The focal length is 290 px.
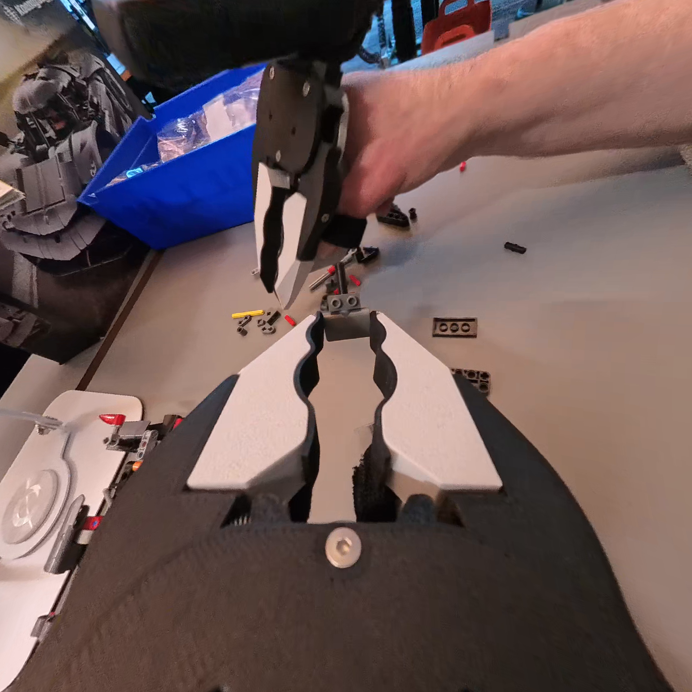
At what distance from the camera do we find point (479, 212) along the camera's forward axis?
0.27m

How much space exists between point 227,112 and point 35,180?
0.832ft

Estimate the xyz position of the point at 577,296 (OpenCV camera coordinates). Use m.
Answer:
(0.163, -0.035, 0.205)

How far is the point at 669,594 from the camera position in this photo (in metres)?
0.13

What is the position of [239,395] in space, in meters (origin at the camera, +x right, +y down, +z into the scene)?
(-0.032, 0.015, 0.086)

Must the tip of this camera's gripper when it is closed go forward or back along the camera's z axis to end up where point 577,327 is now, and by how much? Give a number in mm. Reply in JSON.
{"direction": "forward", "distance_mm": 44}

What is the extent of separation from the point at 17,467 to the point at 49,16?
0.54 metres

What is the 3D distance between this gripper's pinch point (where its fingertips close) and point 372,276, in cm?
13.9

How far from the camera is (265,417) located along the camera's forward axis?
0.08 meters

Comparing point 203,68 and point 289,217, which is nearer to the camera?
point 203,68

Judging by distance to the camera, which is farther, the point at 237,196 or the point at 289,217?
the point at 237,196

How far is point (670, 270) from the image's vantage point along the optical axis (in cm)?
19.2

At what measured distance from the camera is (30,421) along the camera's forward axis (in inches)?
14.04

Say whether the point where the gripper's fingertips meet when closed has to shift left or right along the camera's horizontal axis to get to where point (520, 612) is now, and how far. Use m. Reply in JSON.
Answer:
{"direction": "right", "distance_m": 0.025}

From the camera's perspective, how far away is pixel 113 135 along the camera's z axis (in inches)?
16.58

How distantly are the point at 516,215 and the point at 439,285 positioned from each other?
0.09 meters

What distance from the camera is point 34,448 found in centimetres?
32.2

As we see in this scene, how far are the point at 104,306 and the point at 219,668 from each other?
47.9 cm

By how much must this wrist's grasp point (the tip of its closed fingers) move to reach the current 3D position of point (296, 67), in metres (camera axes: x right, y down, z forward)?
(-0.027, -0.134, 0.004)

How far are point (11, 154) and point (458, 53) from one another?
573 millimetres

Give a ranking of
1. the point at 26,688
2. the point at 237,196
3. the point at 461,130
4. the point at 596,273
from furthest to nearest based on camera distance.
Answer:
the point at 237,196
the point at 596,273
the point at 461,130
the point at 26,688

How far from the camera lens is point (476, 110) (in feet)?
0.57

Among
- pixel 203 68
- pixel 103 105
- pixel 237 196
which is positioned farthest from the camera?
pixel 103 105

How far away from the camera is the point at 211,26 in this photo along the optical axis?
11.7 cm

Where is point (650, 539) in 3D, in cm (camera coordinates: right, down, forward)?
(14.7, 9.4, 14.0)

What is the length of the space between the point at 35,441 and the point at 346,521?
1.237ft

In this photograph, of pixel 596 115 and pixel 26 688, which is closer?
pixel 26 688
